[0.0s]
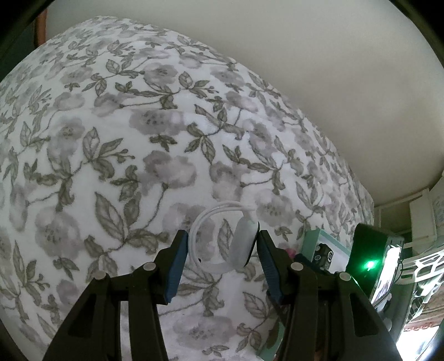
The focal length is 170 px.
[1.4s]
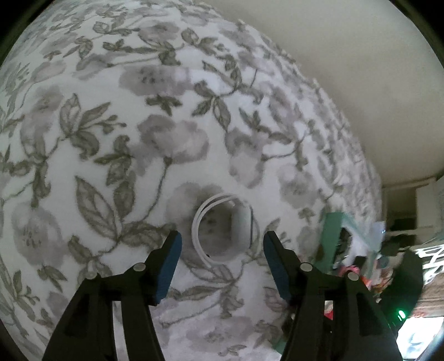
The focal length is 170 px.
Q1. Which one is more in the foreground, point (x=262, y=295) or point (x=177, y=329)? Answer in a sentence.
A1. Of point (x=262, y=295) and point (x=177, y=329), nearest the camera position is point (x=177, y=329).

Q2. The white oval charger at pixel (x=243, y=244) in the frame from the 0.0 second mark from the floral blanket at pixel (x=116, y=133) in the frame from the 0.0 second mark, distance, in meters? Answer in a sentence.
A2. As the crow flies, the white oval charger at pixel (x=243, y=244) in the frame from the 0.0 second mark to the floral blanket at pixel (x=116, y=133) in the frame from the 0.0 second mark is 0.193m.

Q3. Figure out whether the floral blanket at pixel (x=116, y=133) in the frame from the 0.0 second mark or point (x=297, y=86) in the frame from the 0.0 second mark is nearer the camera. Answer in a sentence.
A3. Of point (x=297, y=86) in the frame from the 0.0 second mark and the floral blanket at pixel (x=116, y=133) in the frame from the 0.0 second mark, the lower depth value goes to the floral blanket at pixel (x=116, y=133) in the frame from the 0.0 second mark.

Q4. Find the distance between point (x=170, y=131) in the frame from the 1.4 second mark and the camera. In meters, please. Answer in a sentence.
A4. Point (x=170, y=131) in the frame from the 1.4 second mark lies at roughly 0.141m from the camera.

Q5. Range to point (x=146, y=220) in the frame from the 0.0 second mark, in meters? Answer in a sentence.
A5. The range from the camera to point (x=146, y=220) in the frame from the 0.0 second mark is 0.169m.

